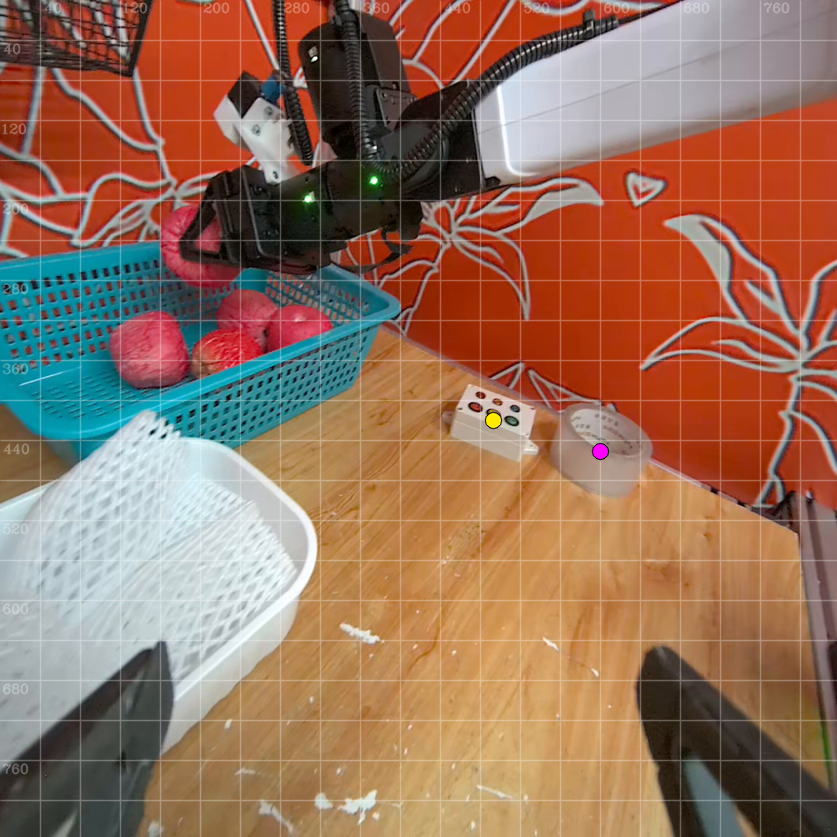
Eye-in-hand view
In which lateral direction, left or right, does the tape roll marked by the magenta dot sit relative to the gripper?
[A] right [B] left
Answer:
[A]
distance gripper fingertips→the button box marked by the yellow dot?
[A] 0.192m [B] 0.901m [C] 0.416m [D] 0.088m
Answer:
[C]
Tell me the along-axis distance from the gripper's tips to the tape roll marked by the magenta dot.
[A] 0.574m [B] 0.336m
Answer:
[B]
